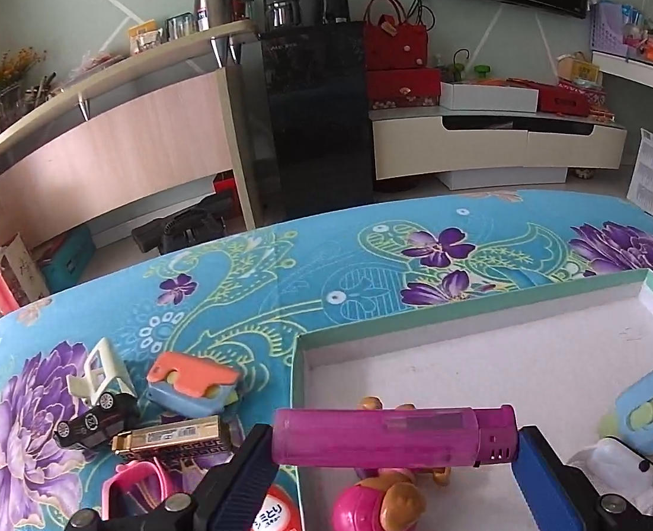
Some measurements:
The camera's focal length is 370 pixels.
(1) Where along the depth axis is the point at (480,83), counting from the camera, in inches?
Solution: 51 in.
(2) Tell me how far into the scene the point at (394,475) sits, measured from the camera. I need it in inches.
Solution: 5 in.
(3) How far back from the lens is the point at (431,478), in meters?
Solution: 0.16 m.
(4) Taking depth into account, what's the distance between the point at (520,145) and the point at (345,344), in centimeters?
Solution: 144 cm.
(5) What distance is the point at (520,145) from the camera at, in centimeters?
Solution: 130 cm.
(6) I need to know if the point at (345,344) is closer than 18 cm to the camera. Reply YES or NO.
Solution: NO.
